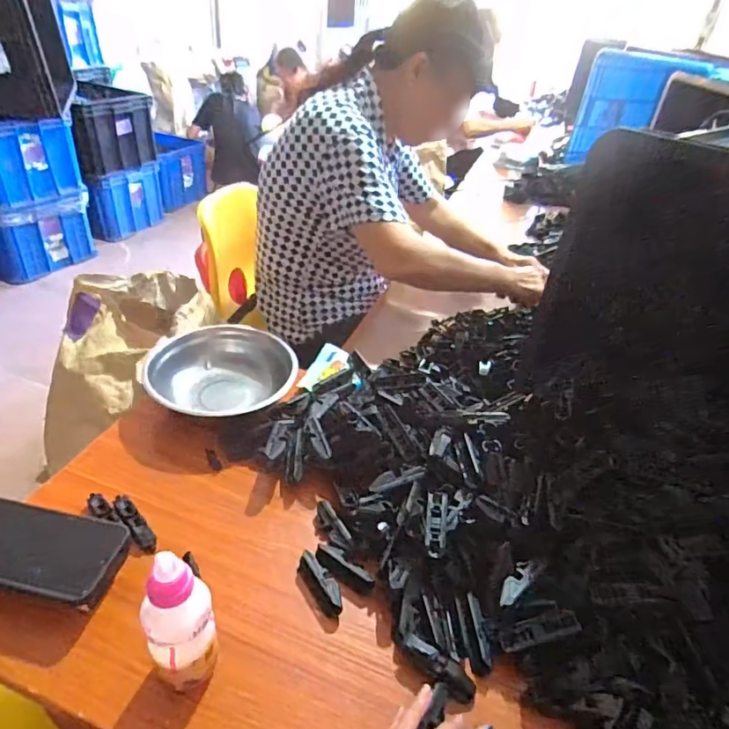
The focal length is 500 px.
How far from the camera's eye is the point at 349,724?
422mm

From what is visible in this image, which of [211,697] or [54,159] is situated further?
[54,159]

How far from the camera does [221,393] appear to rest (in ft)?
2.523

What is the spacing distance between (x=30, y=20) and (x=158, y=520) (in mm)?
2176

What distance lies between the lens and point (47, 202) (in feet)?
7.429

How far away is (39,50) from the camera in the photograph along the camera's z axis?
192.0cm

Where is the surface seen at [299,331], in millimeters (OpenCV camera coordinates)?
(-146, -74, 1126)

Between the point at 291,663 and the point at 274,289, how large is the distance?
80.9cm

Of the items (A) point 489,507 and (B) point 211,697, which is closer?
(B) point 211,697

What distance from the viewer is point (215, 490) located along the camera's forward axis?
0.609 m

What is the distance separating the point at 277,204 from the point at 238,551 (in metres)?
0.714

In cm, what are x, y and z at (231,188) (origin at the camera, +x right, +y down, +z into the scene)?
(-31.7, -41.8, 119.2)

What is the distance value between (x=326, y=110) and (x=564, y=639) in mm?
880

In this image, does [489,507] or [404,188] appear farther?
[404,188]

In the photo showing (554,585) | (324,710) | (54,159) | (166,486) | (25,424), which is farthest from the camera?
(54,159)

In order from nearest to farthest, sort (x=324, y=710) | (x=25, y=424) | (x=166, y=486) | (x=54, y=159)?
1. (x=324, y=710)
2. (x=166, y=486)
3. (x=25, y=424)
4. (x=54, y=159)

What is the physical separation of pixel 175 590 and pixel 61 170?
8.199 ft

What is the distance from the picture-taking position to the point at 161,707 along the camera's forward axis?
42.5 centimetres

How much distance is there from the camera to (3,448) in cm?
141.6

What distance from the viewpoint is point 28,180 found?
217.1 centimetres

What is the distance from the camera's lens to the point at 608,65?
6.783 feet

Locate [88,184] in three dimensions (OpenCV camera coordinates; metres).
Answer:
(-1.375, -0.897, 2.495)

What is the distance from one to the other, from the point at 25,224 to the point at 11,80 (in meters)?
0.571
